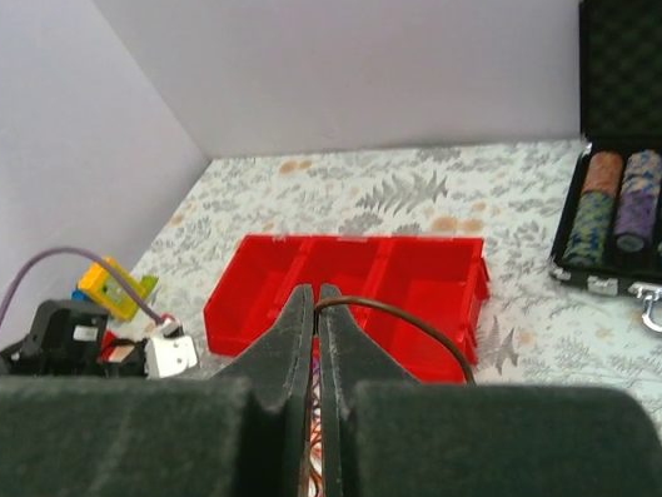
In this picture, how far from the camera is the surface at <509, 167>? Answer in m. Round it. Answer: Estimated at 0.75 m.
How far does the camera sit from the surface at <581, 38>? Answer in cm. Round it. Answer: Around 59 cm.
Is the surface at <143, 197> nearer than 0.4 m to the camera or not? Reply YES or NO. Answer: NO.
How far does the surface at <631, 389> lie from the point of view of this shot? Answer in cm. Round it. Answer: The camera is 49 cm from the surface at <631, 389>.
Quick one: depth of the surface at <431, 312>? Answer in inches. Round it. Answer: About 25 in from the camera.
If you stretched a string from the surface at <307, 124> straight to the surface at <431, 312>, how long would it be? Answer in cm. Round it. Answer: Roughly 47 cm.
